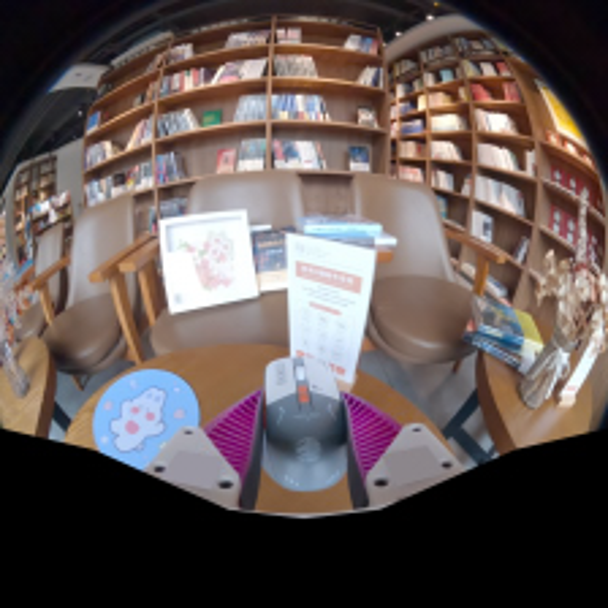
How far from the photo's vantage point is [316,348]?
0.325 meters

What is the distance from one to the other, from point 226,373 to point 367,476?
1.083 feet

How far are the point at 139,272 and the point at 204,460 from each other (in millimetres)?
716

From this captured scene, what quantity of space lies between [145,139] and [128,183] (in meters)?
0.410

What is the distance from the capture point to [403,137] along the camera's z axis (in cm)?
248.5

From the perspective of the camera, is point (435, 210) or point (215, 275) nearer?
point (215, 275)

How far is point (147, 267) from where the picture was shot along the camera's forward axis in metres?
0.622

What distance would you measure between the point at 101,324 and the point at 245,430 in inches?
32.39

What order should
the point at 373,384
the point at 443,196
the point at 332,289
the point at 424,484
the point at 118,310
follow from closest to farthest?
the point at 424,484 → the point at 332,289 → the point at 373,384 → the point at 118,310 → the point at 443,196

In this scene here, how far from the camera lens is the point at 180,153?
1452 millimetres

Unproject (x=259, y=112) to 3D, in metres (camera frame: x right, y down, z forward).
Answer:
(-0.307, -1.298, 1.203)

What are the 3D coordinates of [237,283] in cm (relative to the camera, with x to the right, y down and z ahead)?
(-20.8, -6.0, 72.2)

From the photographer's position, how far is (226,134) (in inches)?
56.33

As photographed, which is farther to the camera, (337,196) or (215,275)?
(337,196)

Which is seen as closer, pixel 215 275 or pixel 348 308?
pixel 348 308

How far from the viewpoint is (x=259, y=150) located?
1.370 metres

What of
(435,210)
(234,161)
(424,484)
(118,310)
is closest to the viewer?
(424,484)

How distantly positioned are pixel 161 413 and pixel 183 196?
6.323 ft

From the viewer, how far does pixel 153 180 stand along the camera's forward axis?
1343 millimetres

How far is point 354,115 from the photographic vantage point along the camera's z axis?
1470 mm

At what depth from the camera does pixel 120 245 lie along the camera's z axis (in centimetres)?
73.2

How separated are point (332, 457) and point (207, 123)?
203.1 centimetres

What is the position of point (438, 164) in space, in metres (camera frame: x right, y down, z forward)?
(1.633, -1.688, 2.168)
